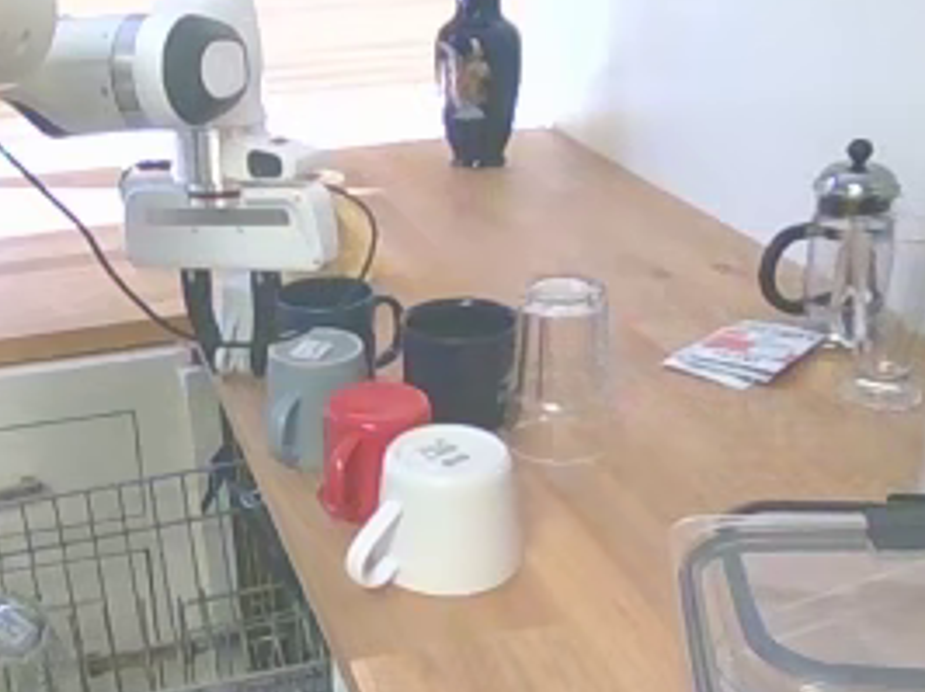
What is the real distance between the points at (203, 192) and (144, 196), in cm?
6.5
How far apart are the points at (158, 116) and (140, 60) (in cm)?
4.5
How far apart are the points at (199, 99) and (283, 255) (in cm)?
17.0
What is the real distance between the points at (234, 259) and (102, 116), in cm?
18.0
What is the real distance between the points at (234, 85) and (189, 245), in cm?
17.2
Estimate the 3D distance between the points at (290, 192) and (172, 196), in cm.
12.1
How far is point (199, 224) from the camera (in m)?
1.192
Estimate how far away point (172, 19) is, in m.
1.046
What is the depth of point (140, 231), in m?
1.222
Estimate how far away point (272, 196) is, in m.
1.145
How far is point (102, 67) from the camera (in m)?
1.057
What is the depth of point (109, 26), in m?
1.067
